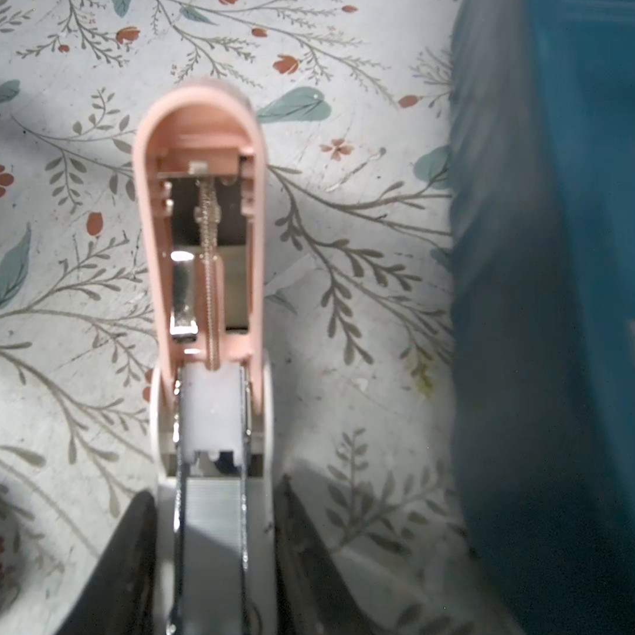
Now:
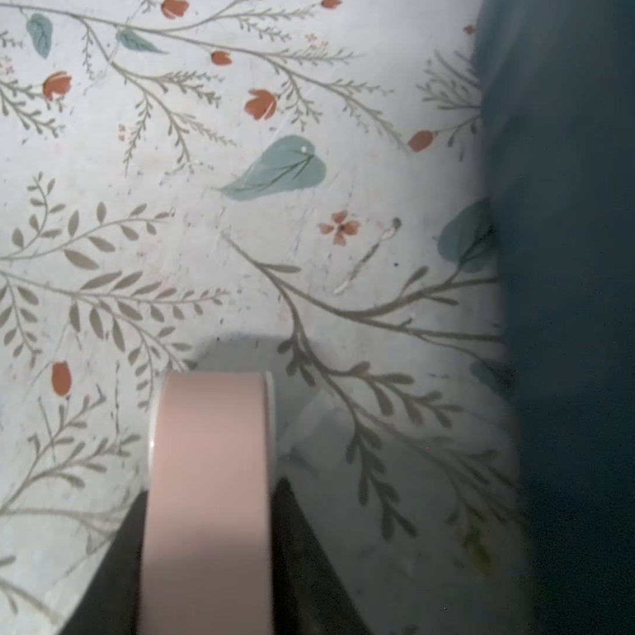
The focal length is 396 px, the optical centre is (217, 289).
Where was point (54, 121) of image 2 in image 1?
[121, 56]
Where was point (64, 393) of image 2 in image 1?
[95, 233]
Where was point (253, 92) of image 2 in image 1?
[280, 56]
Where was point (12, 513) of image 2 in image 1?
[35, 312]
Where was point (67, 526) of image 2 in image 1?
[79, 326]
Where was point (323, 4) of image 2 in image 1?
[343, 9]
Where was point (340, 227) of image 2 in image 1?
[337, 149]
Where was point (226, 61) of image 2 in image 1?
[262, 35]
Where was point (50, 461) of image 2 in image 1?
[74, 279]
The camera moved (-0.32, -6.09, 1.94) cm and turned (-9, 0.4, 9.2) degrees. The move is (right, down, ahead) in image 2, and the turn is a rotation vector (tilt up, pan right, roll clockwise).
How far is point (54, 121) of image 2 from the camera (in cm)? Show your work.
Match in image 1: (121, 56)
Lens distortion: small, but non-square pixels can throw off triangulation
Depth ≈ 14.4 cm
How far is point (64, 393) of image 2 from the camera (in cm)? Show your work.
Match in image 1: (95, 233)
Lens distortion: small, but non-square pixels can throw off triangulation
Depth ≈ 11.5 cm
